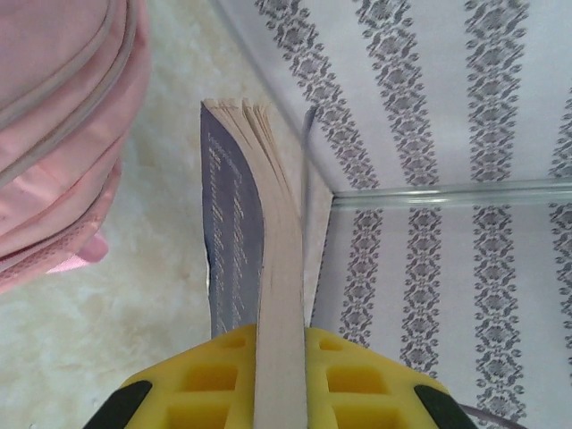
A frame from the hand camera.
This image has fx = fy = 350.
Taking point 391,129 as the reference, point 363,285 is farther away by 0.12 m.
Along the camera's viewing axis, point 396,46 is 0.52 m out.
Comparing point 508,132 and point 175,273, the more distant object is point 508,132.
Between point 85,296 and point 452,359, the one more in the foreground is point 85,296.
